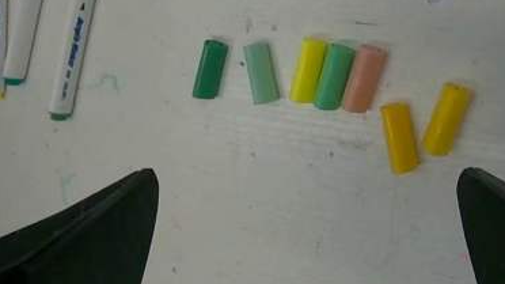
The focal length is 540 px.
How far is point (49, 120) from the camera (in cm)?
35.6
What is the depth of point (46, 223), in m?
0.100
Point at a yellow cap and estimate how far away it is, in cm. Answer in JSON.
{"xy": [454, 102], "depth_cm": 22.6}
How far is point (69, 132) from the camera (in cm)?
34.9
